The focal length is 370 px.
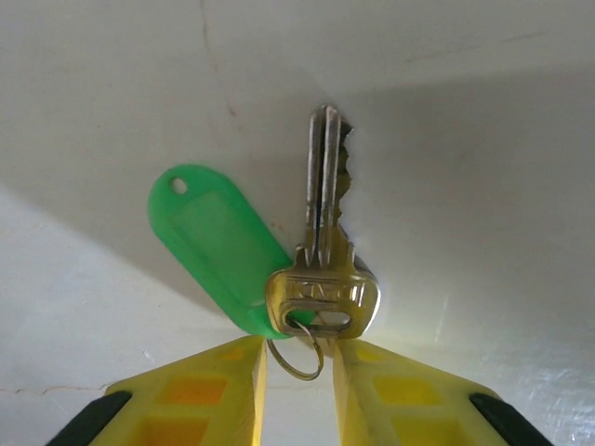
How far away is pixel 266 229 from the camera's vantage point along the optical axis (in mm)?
77

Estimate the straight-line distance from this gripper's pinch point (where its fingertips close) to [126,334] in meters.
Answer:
0.054

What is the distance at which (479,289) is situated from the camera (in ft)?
0.245

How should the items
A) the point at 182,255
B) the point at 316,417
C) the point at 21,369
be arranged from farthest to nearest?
the point at 21,369 > the point at 316,417 > the point at 182,255

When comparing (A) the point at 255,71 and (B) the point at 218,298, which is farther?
(B) the point at 218,298

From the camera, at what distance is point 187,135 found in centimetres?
7.0

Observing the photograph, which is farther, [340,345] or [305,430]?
[305,430]

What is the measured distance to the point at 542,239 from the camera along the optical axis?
0.066m

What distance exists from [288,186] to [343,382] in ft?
0.143

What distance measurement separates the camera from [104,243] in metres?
0.090

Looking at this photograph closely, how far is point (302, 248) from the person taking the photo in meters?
0.077

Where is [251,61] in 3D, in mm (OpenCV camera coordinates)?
(-7, -27, 61)

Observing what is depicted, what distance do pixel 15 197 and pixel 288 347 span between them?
0.254ft

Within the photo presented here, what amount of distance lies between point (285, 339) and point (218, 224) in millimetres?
37

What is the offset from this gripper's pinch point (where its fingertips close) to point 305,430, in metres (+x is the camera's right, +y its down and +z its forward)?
(0.002, 0.032, 0.021)

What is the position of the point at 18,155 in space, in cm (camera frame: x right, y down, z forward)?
(-6.2, -1.5, 8.1)

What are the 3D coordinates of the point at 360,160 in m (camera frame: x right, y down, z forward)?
(0.012, -0.011, 0.066)

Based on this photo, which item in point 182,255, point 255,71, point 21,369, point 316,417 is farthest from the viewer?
point 21,369

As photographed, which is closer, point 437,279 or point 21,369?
point 437,279

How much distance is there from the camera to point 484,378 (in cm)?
8.7

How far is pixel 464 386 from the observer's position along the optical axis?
6.6cm

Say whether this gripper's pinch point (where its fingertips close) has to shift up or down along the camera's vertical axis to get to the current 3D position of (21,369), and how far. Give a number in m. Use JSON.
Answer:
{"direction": "down", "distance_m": 0.020}

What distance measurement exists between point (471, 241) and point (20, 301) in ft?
0.415

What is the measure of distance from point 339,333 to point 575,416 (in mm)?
61

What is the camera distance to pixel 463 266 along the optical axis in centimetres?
7.2

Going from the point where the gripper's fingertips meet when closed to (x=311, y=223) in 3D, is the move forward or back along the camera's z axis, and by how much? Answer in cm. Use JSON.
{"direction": "back", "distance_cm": 2.1}

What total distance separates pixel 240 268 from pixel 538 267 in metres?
0.060
